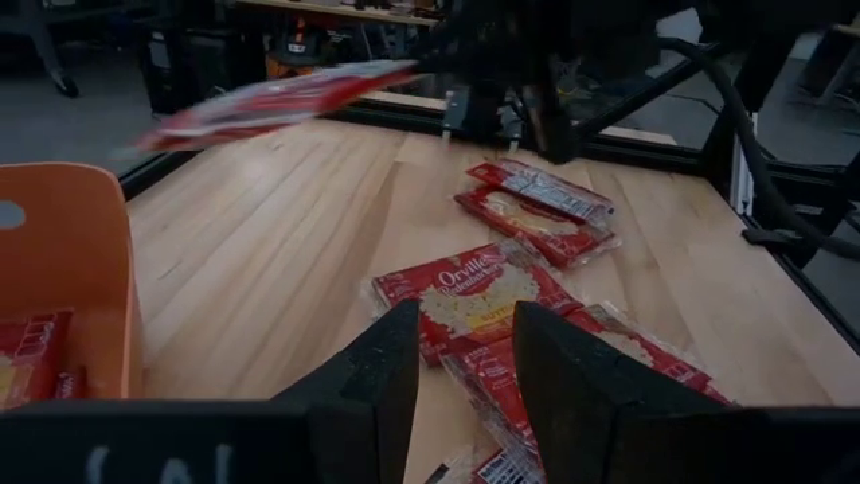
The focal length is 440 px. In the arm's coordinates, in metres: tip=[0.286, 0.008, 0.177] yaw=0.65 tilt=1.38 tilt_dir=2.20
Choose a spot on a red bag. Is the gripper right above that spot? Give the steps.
Red bag: at (466, 287)
Spot straight below the gripper: below the image
Offset right in the image ≈ 0.038 m
Offset up in the image ≈ 0.232 m
Image right, in the arm's axes = (cos(yaw), sin(yaw)) = (cos(0.65), sin(0.65)) = (0.796, 0.605)
Image up, in the arm's axes = (-sin(yaw), cos(yaw)) = (-0.605, 0.796)
Move = offset right × image right + offset up × image up = 0.038 × (0.796, 0.605) + 0.232 × (-0.605, 0.796) = (-0.110, 0.208) m
New position = tip + move = (0.286, 0.008) + (-0.110, 0.208) = (0.176, 0.216) m
Length of the move = √((-0.110)² + 0.208²) = 0.235 m
Lined up (within 0.02 m)? 0.235 ≥ 0.02, so no
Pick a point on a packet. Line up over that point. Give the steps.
Packet: at (569, 241)
Spot straight below the gripper: below the image
Offset right in the image ≈ 0.150 m
Offset up in the image ≈ 0.309 m
Image right, in the arm's axes = (cos(yaw), sin(yaw)) = (cos(0.65), sin(0.65)) = (0.796, 0.605)
Image up, in the arm's axes = (-sin(yaw), cos(yaw)) = (-0.605, 0.796)
Move = offset right × image right + offset up × image up = 0.150 × (0.796, 0.605) + 0.309 × (-0.605, 0.796) = (-0.068, 0.337) m
New position = tip + move = (0.286, 0.008) + (-0.068, 0.337) = (0.218, 0.345) m
Length of the move = √((-0.068)² + 0.337²) = 0.344 m
Already lined up (within 0.02 m)? 0.344 ≥ 0.02, so no
